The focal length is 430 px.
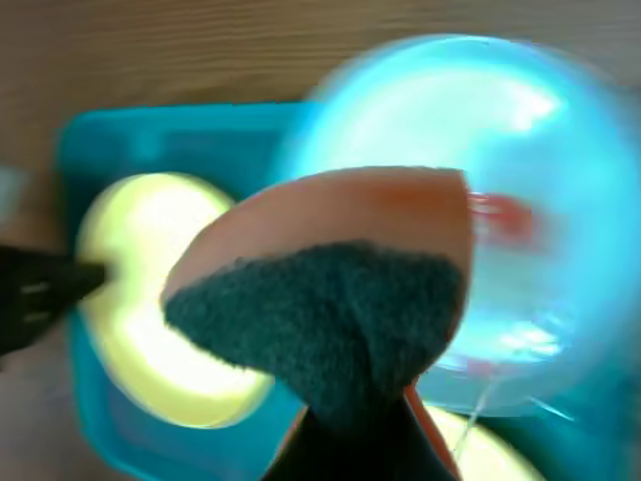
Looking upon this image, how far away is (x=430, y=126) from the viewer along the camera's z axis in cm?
21.7

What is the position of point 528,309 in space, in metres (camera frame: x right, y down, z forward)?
(0.106, 0.035, 0.213)

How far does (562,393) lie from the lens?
8.56 inches

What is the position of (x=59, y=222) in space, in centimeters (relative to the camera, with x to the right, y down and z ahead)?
(-23.3, -1.6, 40.7)

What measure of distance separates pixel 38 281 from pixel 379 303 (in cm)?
31.9

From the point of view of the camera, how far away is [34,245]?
1.415 feet

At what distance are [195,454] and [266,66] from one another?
0.308 metres

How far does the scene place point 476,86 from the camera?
204 mm

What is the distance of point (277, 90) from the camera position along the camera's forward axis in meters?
0.278

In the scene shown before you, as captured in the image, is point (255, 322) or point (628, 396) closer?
point (255, 322)

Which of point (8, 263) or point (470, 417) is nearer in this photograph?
point (470, 417)

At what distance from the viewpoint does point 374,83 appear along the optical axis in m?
0.231

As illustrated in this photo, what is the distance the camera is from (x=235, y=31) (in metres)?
0.287

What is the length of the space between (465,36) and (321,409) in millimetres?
210

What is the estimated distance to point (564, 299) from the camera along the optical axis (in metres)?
0.203

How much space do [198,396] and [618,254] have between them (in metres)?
0.304

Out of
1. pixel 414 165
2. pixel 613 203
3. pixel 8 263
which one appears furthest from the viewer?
pixel 8 263
